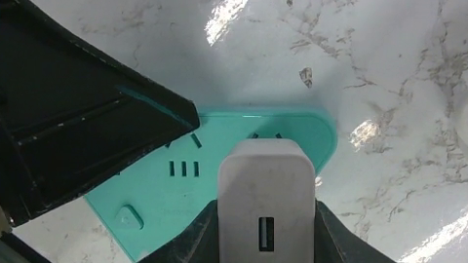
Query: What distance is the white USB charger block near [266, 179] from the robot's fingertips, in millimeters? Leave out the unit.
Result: 31
